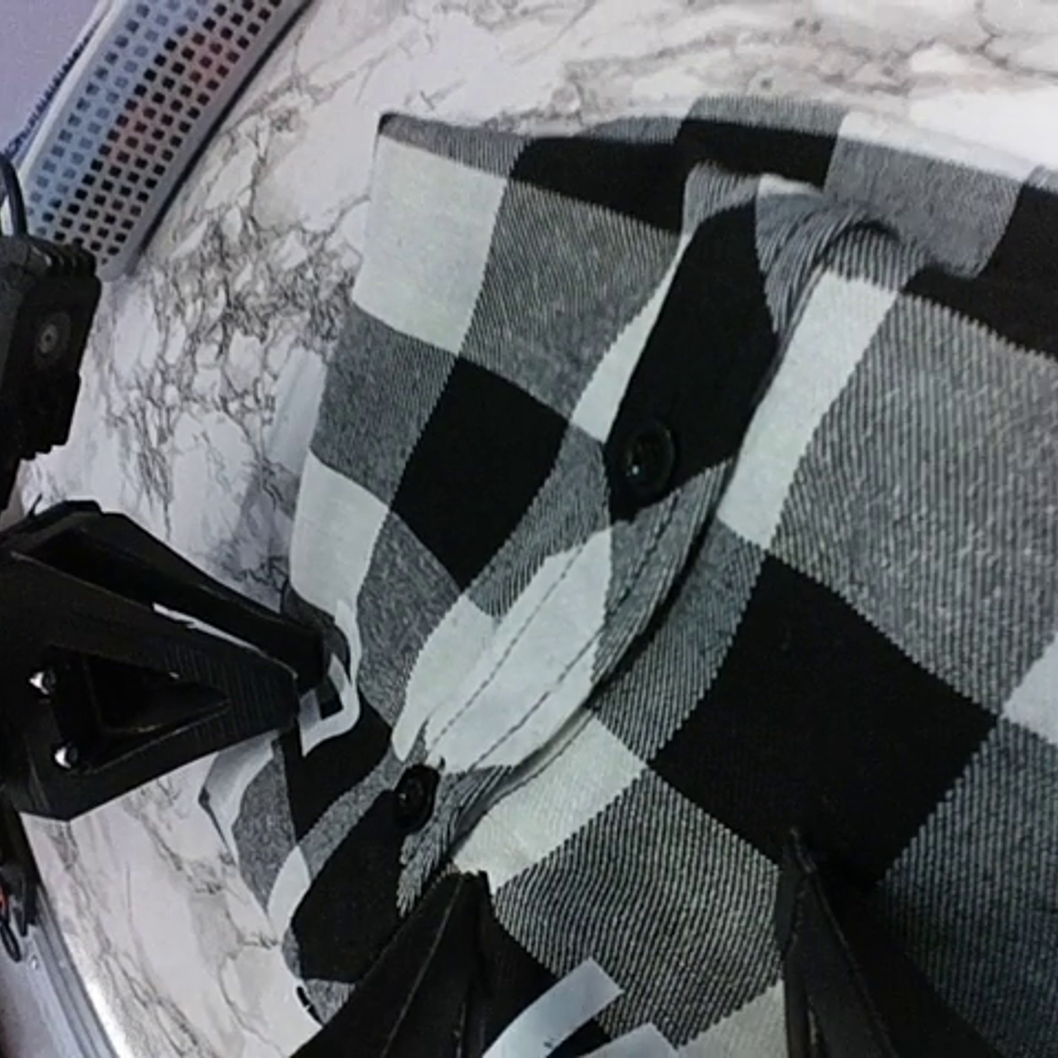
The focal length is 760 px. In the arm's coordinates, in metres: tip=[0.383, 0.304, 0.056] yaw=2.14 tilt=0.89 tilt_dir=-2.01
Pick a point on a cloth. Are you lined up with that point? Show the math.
Cloth: at (799, 468)
Going straight down, the gripper lands at: (651, 898)
Error right in the image ≈ 0.026 m
Error up in the image ≈ 0.058 m
Image right, in the arm's axes = (cos(yaw), sin(yaw)) = (cos(2.14), sin(2.14)) = (-0.539, 0.842)
Image up, in the arm's axes = (-sin(yaw), cos(yaw)) = (-0.842, -0.539)
Move = error right × image right + error up × image up = 0.026 × (-0.539, 0.842) + 0.058 × (-0.842, -0.539) = (-0.063, -0.009) m
Target = tip + move = (0.383, 0.304) + (-0.063, -0.009) = (0.320, 0.295) m
Distance to move = √((-0.063)² + (-0.009)²) = 0.064 m
Lined up (within 0.02 m)? 0.064 ≥ 0.02, so no
